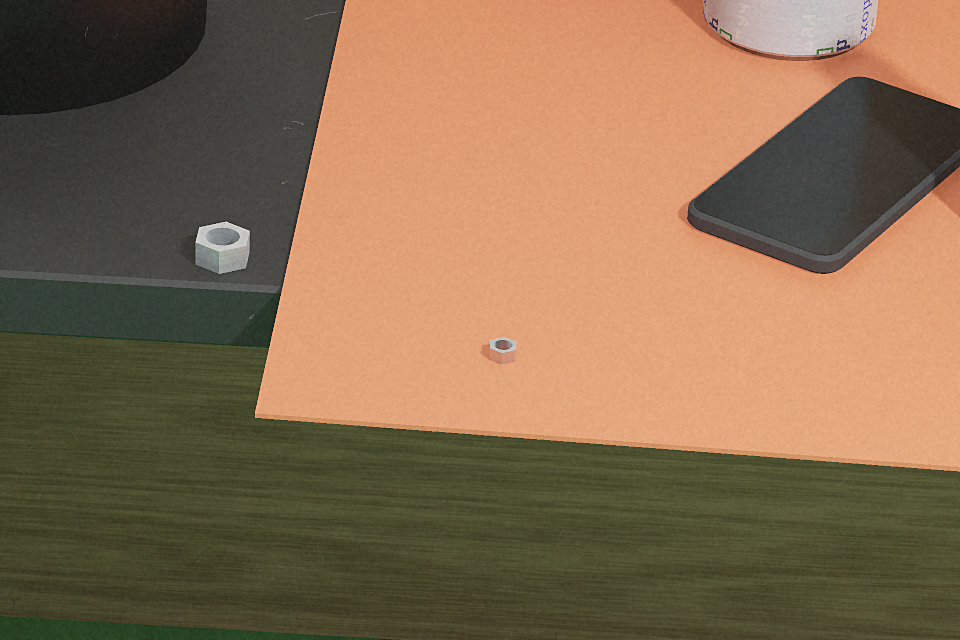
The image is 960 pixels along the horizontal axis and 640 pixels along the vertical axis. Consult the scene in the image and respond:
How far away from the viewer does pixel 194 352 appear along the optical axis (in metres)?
2.219

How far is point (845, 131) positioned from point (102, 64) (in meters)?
0.302

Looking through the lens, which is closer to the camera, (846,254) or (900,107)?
(846,254)

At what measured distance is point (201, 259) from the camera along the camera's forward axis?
138.7 centimetres

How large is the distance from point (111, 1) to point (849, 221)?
12.14 inches

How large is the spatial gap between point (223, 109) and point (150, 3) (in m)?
0.052

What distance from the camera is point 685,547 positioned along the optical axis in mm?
2283

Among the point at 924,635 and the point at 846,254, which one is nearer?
the point at 846,254

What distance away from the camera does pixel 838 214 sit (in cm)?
142.3

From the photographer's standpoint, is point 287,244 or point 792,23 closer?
point 287,244

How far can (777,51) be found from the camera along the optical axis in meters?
1.539

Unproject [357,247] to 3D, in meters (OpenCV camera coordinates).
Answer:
(-0.047, -0.028, 1.402)

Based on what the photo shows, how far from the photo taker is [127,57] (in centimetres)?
148.9

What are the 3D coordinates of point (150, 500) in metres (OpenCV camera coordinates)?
(-0.205, 0.112, 2.279)

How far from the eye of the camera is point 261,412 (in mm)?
1305

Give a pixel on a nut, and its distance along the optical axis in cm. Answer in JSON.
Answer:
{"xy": [222, 247], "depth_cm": 138.2}

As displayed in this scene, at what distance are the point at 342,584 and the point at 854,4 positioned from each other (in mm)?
864

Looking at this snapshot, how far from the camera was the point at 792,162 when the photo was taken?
57.31 inches
